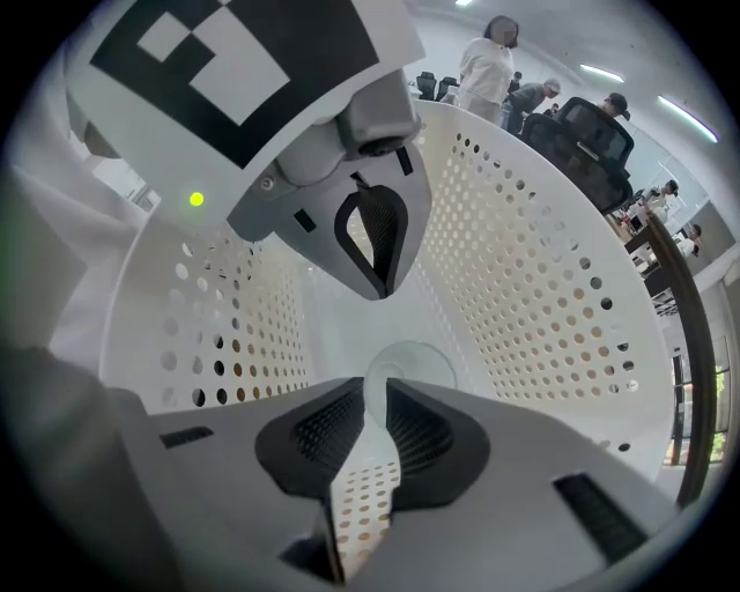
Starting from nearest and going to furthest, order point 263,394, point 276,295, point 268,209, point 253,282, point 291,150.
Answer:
point 291,150 < point 268,209 < point 263,394 < point 253,282 < point 276,295

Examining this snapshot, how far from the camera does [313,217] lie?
0.10 meters

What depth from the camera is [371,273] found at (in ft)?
0.44

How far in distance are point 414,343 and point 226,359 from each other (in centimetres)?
21.0

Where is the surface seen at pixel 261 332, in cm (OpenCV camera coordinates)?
(-9.8, 3.4, 13.5)

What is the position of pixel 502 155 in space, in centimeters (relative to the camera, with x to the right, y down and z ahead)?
(11.1, -11.9, 10.8)

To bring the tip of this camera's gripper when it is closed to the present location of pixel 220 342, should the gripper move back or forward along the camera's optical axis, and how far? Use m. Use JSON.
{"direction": "back", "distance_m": 0.019}

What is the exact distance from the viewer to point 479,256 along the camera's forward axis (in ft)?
0.57

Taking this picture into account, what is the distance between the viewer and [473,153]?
135 mm

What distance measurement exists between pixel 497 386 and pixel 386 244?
0.715ft

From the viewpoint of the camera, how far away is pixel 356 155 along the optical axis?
0.07m

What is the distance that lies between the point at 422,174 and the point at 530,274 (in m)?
0.12

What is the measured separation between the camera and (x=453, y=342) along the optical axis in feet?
0.77

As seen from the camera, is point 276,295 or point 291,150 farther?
point 276,295

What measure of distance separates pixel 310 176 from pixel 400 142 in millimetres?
47

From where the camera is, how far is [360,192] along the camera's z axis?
102mm

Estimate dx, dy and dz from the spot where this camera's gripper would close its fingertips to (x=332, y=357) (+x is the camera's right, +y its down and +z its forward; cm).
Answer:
(-4.9, 3.3, 11.5)

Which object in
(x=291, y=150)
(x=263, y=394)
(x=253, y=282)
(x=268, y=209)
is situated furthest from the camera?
(x=253, y=282)

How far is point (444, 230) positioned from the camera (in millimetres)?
221

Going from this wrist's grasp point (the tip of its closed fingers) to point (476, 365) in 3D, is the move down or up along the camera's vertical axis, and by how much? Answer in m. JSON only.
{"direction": "down", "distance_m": 0.047}

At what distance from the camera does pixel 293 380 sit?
0.514 ft

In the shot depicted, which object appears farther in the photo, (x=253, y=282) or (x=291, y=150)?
(x=253, y=282)

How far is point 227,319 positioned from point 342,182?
0.391ft

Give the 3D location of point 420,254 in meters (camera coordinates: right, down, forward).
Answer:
(0.079, -0.065, 0.291)

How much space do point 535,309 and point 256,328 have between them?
0.790 ft

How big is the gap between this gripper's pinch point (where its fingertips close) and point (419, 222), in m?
0.11

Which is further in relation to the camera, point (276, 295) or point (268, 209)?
point (276, 295)
